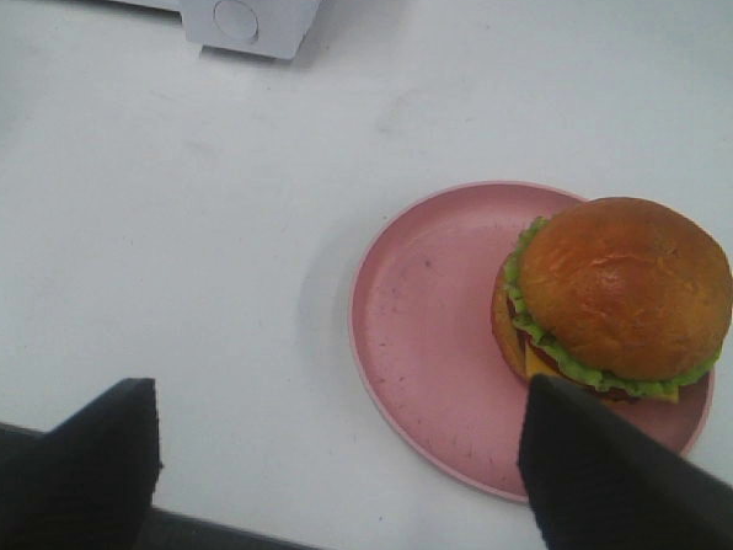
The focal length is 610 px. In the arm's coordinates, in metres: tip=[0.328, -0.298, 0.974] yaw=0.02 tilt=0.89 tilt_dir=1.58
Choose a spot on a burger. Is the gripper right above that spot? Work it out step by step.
Burger: pixel (616, 300)
Spot straight below the gripper: (319, 547)
Error right in the picture ≈ 0.133 m
Error up in the picture ≈ 0.093 m
Picture right, in the arm's axes = (cos(yaw), sin(yaw)) = (cos(0.02), sin(0.02)) = (1.000, 0.020)
Picture up, in the arm's axes = (-sin(yaw), cos(yaw)) = (-0.020, 1.000)
Move = error right · picture right + error up · picture up = 0.133 · (1.000, 0.020) + 0.093 · (-0.020, 1.000) = (0.131, 0.096) m
New position = tip + move = (0.328, -0.298) + (0.131, 0.096) = (0.459, -0.202) m
Distance to move = √(0.131² + 0.096²) = 0.162 m
Lined up (within 0.02 m)? 0.162 ≥ 0.02, so no
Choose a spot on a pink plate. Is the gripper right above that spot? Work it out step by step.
Pink plate: pixel (438, 348)
Spot straight below the gripper: (319, 547)
Error right in the picture ≈ 0.071 m
Error up in the picture ≈ 0.110 m
Picture right, in the arm's axes = (cos(yaw), sin(yaw)) = (cos(0.02), sin(0.02)) = (1.000, 0.020)
Picture up, in the arm's axes = (-sin(yaw), cos(yaw)) = (-0.020, 1.000)
Move = error right · picture right + error up · picture up = 0.071 · (1.000, 0.020) + 0.110 · (-0.020, 1.000) = (0.069, 0.111) m
New position = tip + move = (0.328, -0.298) + (0.069, 0.111) = (0.397, -0.187) m
Distance to move = √(0.069² + 0.111²) = 0.131 m
Lined up (within 0.02 m)? 0.131 ≥ 0.02, so no
